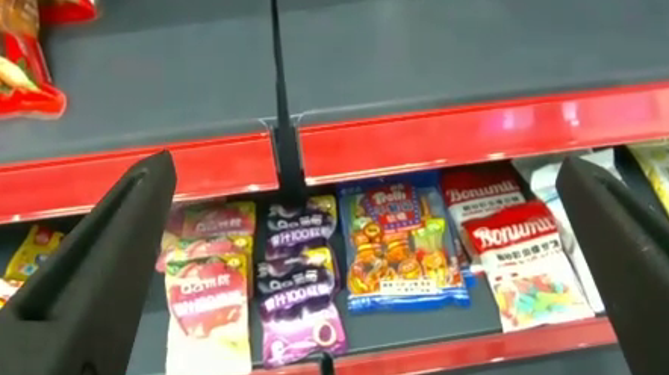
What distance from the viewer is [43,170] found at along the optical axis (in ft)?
1.078

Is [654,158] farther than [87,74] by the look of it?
Yes

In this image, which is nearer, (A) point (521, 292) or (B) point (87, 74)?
(B) point (87, 74)

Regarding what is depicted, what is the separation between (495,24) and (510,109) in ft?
0.306

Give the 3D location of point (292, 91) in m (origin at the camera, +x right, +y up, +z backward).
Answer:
(-0.029, 0.066, -0.342)

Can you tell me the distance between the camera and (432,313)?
658mm

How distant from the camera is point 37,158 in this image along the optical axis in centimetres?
32.7

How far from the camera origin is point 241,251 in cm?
71.2

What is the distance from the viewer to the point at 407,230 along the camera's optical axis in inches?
28.04

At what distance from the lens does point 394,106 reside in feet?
1.066

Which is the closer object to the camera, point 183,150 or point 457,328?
point 183,150

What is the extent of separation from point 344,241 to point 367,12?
0.390m

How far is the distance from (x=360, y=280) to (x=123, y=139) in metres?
0.415

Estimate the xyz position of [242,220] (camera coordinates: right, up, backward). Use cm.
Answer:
(-14.0, -5.1, -75.6)

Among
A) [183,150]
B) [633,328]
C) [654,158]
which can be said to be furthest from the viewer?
[654,158]

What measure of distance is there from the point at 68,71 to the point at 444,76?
28.8cm

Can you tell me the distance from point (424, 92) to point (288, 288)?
1.420ft

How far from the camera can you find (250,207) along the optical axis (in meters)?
0.774

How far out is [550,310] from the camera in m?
0.652

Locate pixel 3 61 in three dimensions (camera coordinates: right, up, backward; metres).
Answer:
(-0.232, 0.089, -0.343)

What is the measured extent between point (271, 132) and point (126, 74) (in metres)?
0.138

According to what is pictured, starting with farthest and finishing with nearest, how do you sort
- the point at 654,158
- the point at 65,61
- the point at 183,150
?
the point at 654,158 > the point at 65,61 > the point at 183,150

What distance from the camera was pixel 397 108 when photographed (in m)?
0.325
